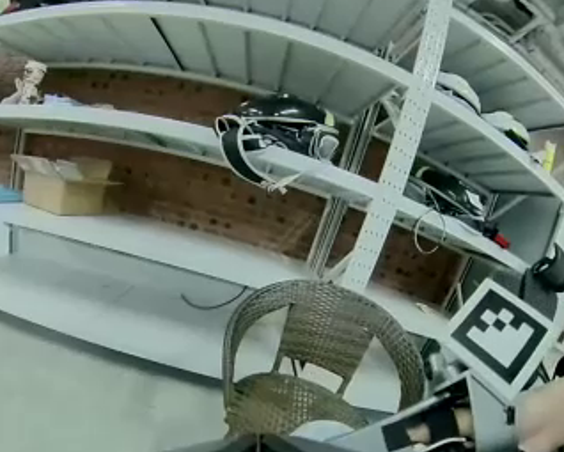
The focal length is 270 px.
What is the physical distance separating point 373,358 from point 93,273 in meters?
1.82

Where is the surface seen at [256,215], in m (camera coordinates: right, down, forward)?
(-0.145, -0.063, 1.551)

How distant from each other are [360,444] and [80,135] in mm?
1843

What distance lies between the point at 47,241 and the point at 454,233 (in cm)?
221.9

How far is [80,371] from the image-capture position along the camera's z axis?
2.674 feet

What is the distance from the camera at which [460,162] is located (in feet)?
4.73

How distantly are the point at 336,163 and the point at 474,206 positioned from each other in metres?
0.74

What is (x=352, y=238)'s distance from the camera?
63.58 inches

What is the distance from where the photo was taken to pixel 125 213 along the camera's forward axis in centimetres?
137.0

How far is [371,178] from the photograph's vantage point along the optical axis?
157.6 centimetres

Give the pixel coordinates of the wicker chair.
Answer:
[295, 364]

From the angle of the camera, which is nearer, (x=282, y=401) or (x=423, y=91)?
(x=282, y=401)

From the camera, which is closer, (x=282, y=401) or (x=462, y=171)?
(x=282, y=401)

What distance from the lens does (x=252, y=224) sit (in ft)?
5.10

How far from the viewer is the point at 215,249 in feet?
3.83

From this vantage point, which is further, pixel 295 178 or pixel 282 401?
pixel 295 178

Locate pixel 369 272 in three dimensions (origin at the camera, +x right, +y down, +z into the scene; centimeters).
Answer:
(32.5, 15.9, 96.2)

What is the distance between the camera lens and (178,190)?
148.9 centimetres
